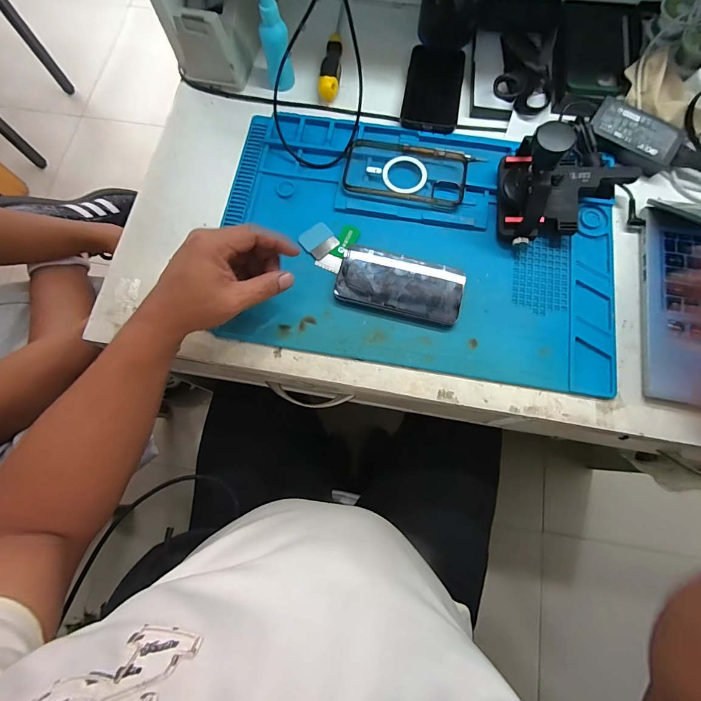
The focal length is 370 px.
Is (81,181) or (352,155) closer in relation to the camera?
(352,155)

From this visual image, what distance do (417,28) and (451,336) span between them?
48.6 centimetres

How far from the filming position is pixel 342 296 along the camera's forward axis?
0.426 meters

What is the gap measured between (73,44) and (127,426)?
1826 millimetres

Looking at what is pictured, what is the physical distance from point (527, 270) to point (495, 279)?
0.135 feet

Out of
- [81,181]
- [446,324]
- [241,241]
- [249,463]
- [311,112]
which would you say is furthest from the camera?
[81,181]

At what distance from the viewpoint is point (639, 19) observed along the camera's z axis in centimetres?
52.0

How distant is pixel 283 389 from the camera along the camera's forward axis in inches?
19.59

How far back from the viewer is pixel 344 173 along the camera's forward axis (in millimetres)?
472

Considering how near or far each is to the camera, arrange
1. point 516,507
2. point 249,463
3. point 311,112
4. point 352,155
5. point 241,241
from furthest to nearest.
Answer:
point 516,507, point 249,463, point 311,112, point 352,155, point 241,241

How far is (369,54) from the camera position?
0.540 metres

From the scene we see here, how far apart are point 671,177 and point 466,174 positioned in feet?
0.869

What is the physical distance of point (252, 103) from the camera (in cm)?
54.2

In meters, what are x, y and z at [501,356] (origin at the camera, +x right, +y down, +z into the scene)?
(0.172, 0.007, 0.422)

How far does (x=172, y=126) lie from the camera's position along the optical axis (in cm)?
49.5

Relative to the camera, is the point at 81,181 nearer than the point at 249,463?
No

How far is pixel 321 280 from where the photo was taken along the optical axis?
44.5 cm

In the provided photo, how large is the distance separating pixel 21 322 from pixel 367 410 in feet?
2.614

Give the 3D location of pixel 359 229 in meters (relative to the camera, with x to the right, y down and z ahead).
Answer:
(0.011, -0.151, 0.461)

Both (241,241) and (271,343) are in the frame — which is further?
(271,343)

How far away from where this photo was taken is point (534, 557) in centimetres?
102.5

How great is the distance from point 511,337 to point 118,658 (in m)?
0.425

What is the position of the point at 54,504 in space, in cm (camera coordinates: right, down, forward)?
(-26.1, 13.6, 32.6)
